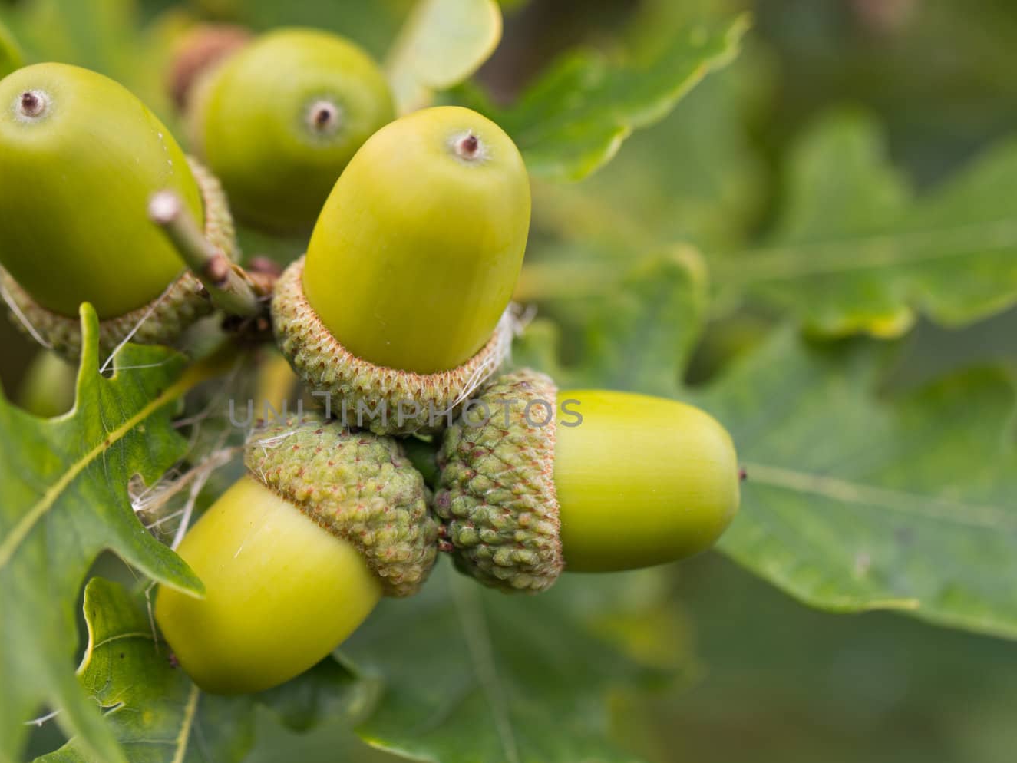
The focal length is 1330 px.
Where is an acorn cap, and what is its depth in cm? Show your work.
Location: (142, 318)
Opposite edges: (34, 338), (235, 242)
Span in pixels = √((235 - 34)² + (338 - 242)²) = 223 px
Real span ≈ 1.7 cm
Depth = focal length · real span / span in pixels = 1330 · 1.7 / 223 = 10.1 cm
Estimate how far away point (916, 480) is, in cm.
12.5
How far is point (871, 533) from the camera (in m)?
0.12
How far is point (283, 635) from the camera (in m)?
0.09
